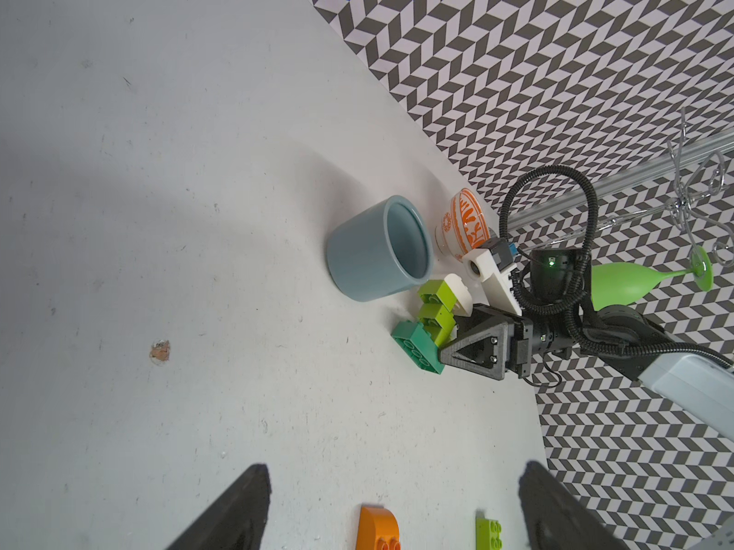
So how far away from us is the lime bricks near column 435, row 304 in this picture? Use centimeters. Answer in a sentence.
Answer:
The lime bricks near column 435, row 304 has a depth from the camera of 36cm.
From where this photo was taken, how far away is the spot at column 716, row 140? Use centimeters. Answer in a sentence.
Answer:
The camera sees the spot at column 716, row 140 at a depth of 64cm.
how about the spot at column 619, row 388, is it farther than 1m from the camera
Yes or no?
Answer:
No
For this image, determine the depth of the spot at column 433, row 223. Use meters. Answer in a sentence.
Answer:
From the lens, the spot at column 433, row 223 is about 0.52m away.
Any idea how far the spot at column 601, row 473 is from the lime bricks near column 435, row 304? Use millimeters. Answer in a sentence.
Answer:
In the real scene, the spot at column 601, row 473 and the lime bricks near column 435, row 304 are separated by 667mm, point to point.
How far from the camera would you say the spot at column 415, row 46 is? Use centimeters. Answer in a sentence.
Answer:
The distance between the lens and the spot at column 415, row 46 is 45cm.
